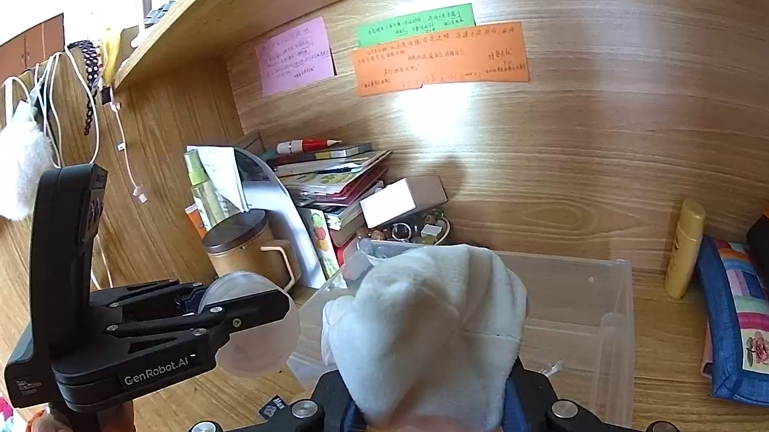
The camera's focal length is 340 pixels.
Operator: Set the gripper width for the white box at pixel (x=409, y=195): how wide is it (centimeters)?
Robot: Somewhere near 3.5 centimeters.
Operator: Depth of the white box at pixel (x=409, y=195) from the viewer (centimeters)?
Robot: It's 35.2 centimeters away.
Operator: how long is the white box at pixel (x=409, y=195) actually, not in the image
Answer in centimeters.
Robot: I make the white box at pixel (x=409, y=195) about 9.7 centimeters.
